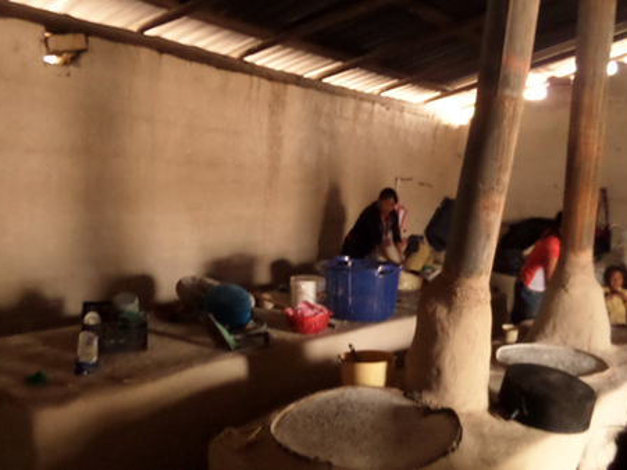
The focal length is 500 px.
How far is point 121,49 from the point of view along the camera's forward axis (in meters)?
3.77

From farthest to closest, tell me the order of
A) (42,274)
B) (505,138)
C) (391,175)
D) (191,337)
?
(391,175) > (42,274) > (191,337) > (505,138)

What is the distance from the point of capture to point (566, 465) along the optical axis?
2.14 metres

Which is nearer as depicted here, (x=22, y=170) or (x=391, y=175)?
(x=22, y=170)

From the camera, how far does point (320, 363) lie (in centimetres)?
306

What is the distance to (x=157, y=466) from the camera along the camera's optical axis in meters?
2.42

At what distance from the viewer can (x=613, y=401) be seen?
8.17ft

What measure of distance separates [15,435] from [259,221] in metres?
2.97

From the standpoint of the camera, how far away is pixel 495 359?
2.92 meters

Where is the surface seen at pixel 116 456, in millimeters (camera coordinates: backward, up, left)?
(-2282, -974, 862)

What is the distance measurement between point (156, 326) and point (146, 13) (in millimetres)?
2171

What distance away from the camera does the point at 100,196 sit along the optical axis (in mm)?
3770

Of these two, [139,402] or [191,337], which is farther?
[191,337]

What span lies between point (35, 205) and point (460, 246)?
9.19 ft

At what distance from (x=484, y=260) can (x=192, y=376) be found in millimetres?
1498

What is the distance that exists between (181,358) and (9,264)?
5.09ft

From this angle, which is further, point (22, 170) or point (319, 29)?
point (319, 29)

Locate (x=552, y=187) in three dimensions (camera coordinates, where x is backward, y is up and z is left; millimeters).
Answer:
(-6420, 634, -3158)

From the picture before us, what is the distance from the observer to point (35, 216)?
348 cm

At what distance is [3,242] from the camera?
336 cm

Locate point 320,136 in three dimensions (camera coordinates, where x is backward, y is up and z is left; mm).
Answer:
(-5338, 1039, -80)

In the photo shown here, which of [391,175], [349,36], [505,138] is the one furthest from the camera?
[391,175]

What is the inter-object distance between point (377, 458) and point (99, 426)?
1201 millimetres
